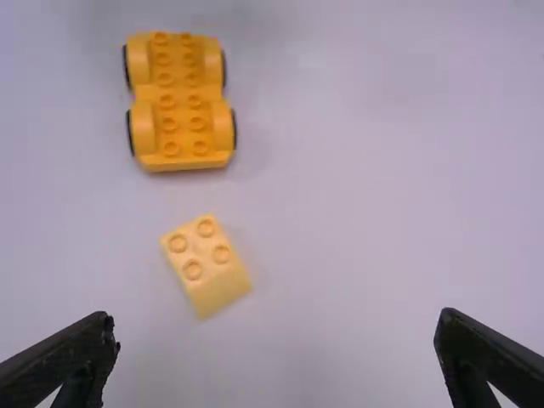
In normalised coordinates running from -1 at the right edge to +1 at the left edge, is the black wheel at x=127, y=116's horizontal coordinate positive or negative?
positive
If a hook dragged the black wheel horizontally until it reached the nearer side edge of the picture, would it move left or right?
left
